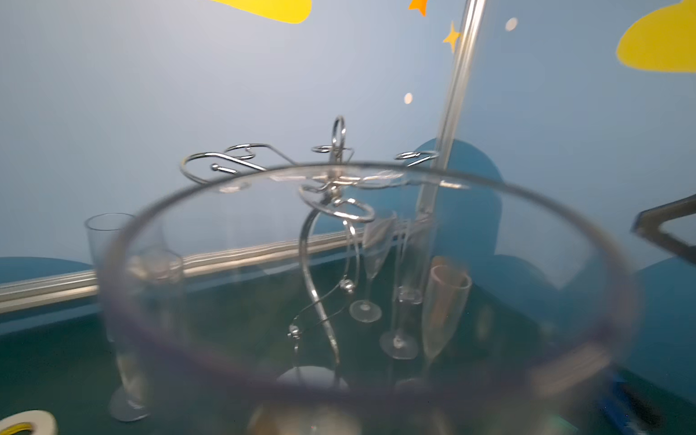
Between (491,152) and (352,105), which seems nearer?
(352,105)

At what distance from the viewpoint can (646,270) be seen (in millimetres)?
590

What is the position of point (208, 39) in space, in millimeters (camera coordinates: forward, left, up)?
(509, 225, 266)

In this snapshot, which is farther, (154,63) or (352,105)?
(352,105)

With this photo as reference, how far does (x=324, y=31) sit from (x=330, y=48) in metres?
0.03

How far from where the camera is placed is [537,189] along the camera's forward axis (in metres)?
0.74

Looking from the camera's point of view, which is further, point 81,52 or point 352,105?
point 352,105

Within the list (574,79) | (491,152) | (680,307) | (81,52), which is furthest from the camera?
(491,152)

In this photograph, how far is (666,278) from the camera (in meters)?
0.57

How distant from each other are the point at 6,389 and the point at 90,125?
0.35 meters

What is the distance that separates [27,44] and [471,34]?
879 mm

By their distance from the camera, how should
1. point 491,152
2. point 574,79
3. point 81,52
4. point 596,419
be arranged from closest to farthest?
point 81,52 → point 596,419 → point 574,79 → point 491,152

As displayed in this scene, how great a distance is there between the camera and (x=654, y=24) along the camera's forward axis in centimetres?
56.7

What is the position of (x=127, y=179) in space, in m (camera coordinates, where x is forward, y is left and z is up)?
(0.505, 0.363, 0.056)

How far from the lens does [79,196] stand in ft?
1.56

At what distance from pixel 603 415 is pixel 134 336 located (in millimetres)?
672

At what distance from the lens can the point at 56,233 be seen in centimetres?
47.2

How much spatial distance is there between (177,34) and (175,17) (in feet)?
0.07

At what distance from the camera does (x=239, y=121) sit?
580 millimetres

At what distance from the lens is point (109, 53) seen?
44.5 cm

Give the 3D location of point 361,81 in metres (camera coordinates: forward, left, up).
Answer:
(0.712, -0.030, 0.284)

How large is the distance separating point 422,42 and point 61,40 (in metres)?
0.69

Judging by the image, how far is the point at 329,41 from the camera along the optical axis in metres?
0.63
